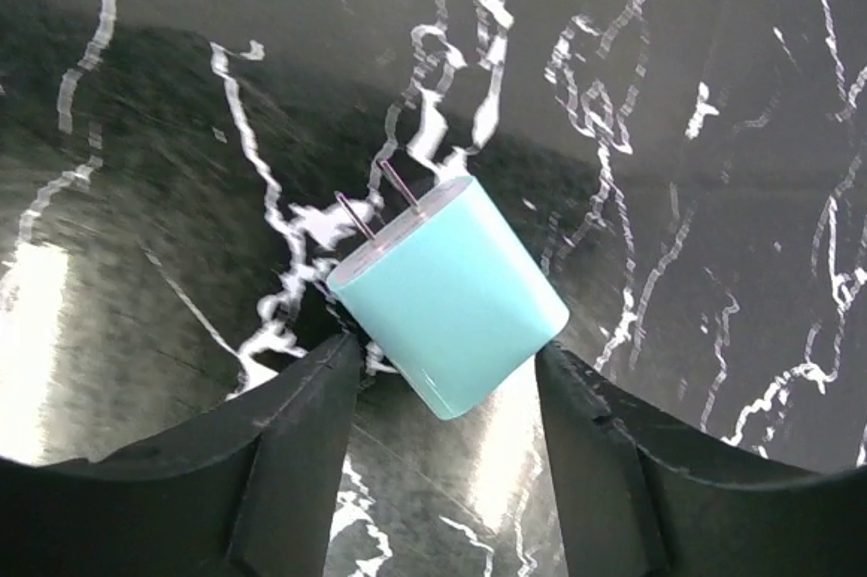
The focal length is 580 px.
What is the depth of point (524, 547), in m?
0.180
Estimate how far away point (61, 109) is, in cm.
12.5
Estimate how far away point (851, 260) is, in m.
0.202
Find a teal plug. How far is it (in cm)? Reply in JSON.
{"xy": [443, 285], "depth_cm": 13.4}
